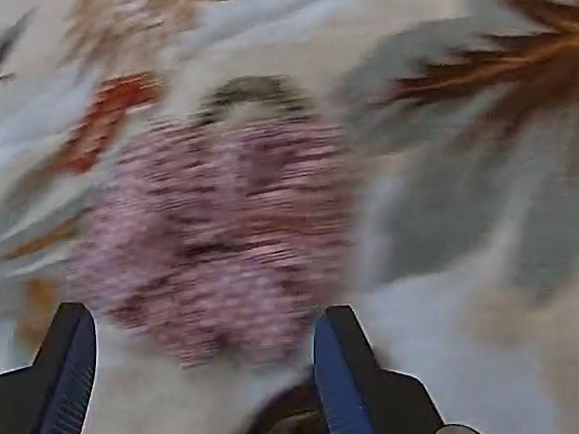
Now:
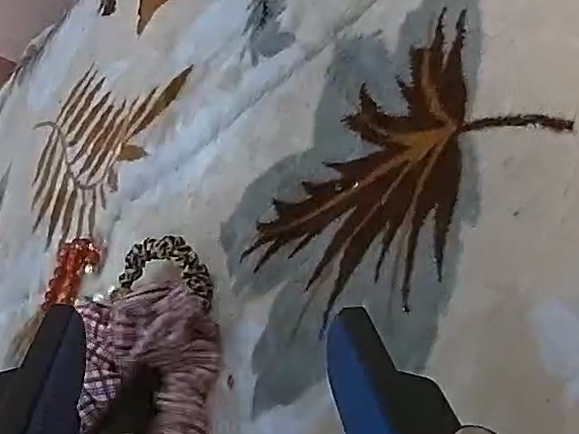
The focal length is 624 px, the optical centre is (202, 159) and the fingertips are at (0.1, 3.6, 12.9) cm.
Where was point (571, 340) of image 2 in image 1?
out of view
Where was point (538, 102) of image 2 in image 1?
out of view
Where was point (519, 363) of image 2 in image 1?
out of view
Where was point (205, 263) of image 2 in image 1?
[317, 112]
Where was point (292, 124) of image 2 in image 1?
out of view
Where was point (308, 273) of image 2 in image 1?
[454, 136]
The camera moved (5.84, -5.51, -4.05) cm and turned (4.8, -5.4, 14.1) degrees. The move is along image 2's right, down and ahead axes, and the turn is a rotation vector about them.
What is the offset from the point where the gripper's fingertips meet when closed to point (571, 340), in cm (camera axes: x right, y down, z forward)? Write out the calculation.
Same point in image 1: out of view, so can't triangulate
Depth by eye ≈ 13.6 cm
Right of the camera ≈ 9.6 cm
Down from the camera ≈ 4.7 cm
Offset = (right, down, depth) − fingertips = (9.6, 4.7, 13.6) − (0.1, 3.6, 12.9) = (9.5, 1.1, 0.7) cm
If I closed now, would that point be between the fingertips? no
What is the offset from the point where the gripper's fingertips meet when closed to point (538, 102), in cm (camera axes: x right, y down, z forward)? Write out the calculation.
Same point in image 1: out of view, so can't triangulate
Depth by eye ≈ 17.3 cm
Right of the camera ≈ 10.4 cm
Down from the camera ≈ -1.8 cm
Offset = (right, down, depth) − fingertips = (10.4, -1.8, 17.3) − (0.1, 3.6, 12.9) = (10.3, -5.4, 4.4) cm
If I closed now, would that point be between the fingertips? no
